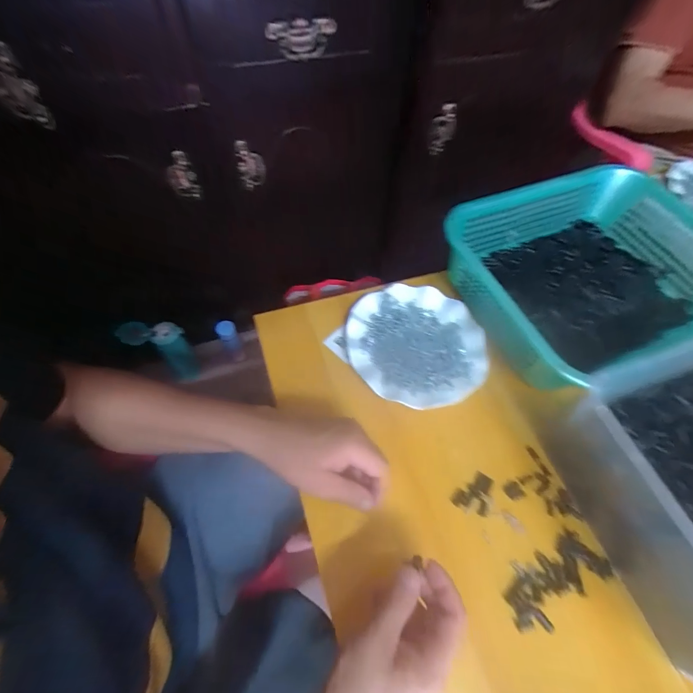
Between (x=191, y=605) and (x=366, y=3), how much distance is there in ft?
2.711

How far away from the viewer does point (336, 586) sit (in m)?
0.349

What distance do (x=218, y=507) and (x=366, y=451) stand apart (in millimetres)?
287

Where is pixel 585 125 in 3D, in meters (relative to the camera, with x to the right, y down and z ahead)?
(0.524, -0.484, 0.771)

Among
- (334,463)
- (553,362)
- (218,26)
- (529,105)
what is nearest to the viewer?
(334,463)

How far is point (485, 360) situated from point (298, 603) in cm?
40.0

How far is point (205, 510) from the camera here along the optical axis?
0.488 m

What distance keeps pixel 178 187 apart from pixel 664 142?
1.034m

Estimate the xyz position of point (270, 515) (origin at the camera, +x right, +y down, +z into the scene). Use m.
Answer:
(-0.109, 0.241, 0.500)

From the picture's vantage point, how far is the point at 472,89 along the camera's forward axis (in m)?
0.593

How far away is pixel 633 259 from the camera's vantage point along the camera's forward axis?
58.9 cm

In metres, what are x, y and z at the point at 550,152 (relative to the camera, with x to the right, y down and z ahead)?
(0.474, -0.452, 0.818)

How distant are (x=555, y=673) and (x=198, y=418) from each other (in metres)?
0.414

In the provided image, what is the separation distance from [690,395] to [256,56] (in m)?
0.704

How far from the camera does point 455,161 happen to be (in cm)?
74.8

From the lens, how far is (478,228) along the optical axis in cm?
53.4

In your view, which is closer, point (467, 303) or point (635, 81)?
point (467, 303)

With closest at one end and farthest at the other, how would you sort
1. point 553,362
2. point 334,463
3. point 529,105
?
1. point 334,463
2. point 553,362
3. point 529,105

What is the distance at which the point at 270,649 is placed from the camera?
40.6 cm

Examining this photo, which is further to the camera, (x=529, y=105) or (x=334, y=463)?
(x=529, y=105)

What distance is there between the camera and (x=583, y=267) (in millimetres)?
563

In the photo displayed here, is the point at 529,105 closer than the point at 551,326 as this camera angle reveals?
No

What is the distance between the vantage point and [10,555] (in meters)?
0.229
